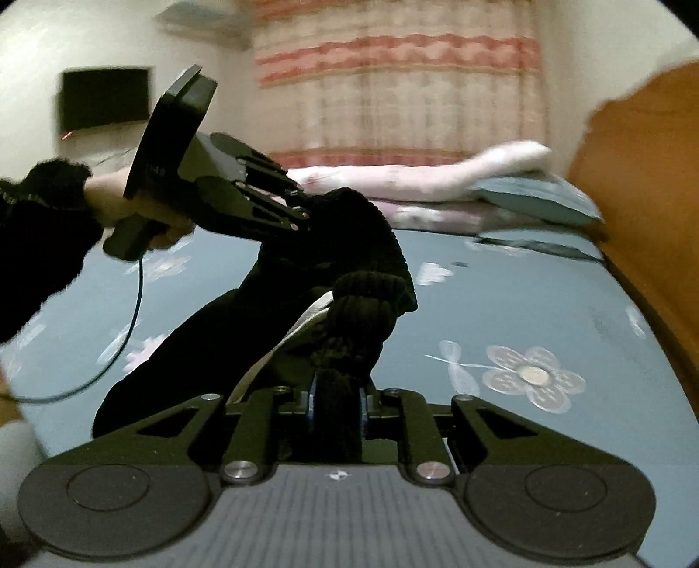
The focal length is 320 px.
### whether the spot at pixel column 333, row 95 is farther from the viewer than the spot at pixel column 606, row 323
Yes

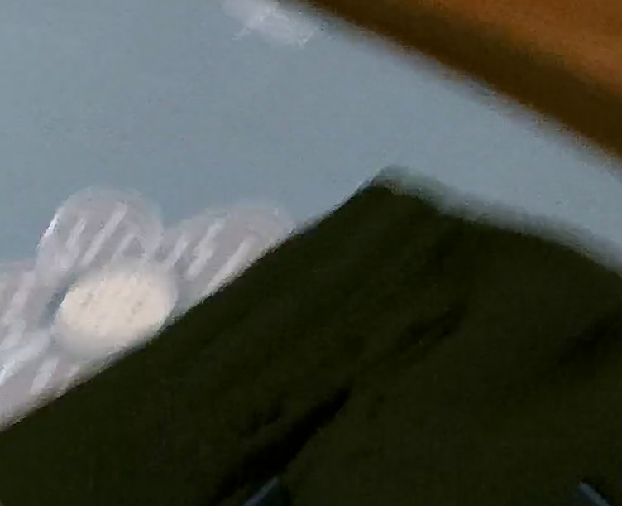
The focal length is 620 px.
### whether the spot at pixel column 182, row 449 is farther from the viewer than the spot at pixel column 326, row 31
No

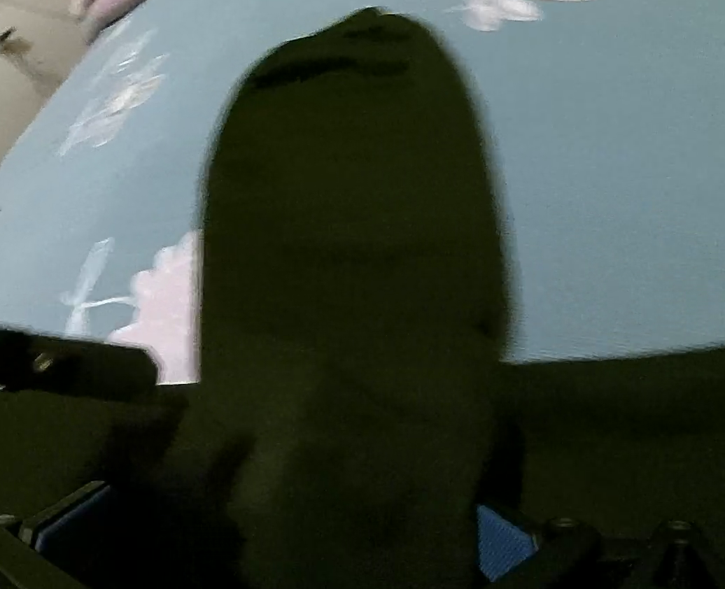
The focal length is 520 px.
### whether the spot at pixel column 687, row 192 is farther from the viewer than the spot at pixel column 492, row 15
No

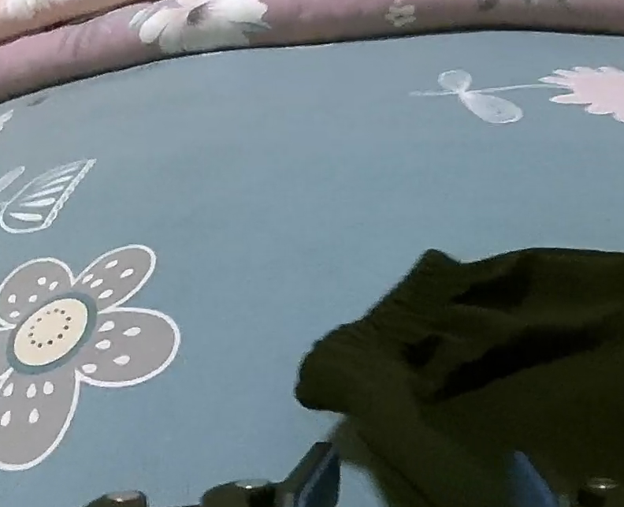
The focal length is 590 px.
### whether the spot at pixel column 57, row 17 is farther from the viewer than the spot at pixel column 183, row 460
Yes

